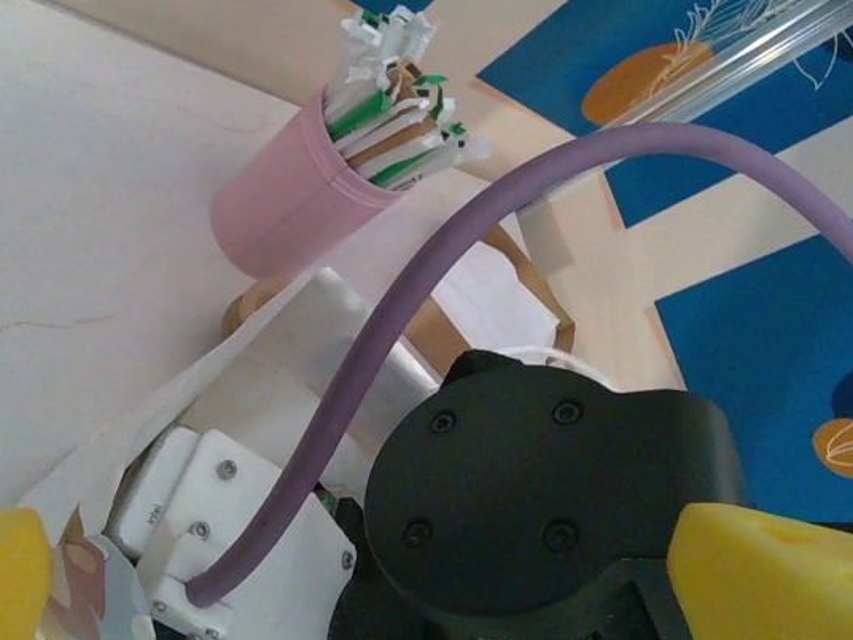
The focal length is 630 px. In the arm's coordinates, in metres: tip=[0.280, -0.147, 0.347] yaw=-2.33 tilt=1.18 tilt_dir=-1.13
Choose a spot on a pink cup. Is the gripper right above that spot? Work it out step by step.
Pink cup: at (296, 201)
Going straight down, the gripper lands at: (131, 603)
Offset right in the picture: about 0.134 m
Offset up in the picture: about 0.308 m
Picture right, in the arm's axes = (cos(yaw), sin(yaw)) = (cos(-2.33), sin(-2.33)) = (-0.688, -0.725)
Picture up, in the arm's axes = (-sin(yaw), cos(yaw)) = (0.725, -0.688)
Move = offset right * picture right + offset up * picture up = 0.134 * (-0.688, -0.725) + 0.308 * (0.725, -0.688) = (0.131, -0.309) m
New position = tip + move = (0.280, -0.147) + (0.131, -0.309) = (0.411, -0.456) m
Distance to move = sqrt(0.131^2 + (-0.309)^2) = 0.336 m
Lined up (within 0.02 m)? 0.336 >= 0.02, so no
